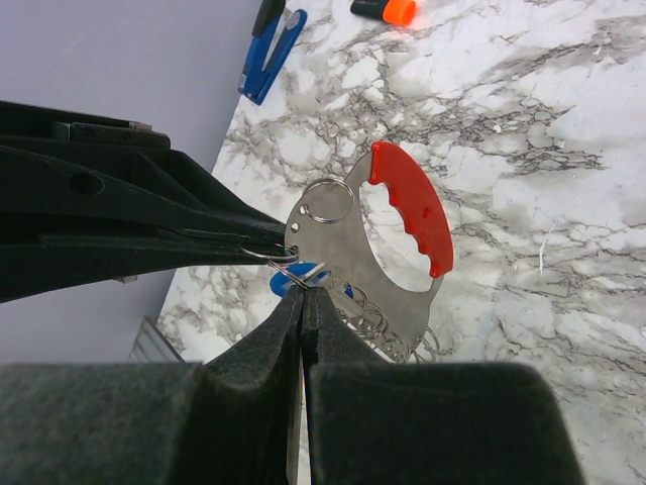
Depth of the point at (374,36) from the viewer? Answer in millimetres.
Roughly 473 mm
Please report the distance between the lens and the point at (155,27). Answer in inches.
Roughly 23.3 in
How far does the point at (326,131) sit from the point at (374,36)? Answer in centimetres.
Roughly 12.5 cm
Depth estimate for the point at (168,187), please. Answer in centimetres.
Roughly 16.7 cm
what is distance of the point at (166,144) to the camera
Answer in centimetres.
Roughly 19.1 cm
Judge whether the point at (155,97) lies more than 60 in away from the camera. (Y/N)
N
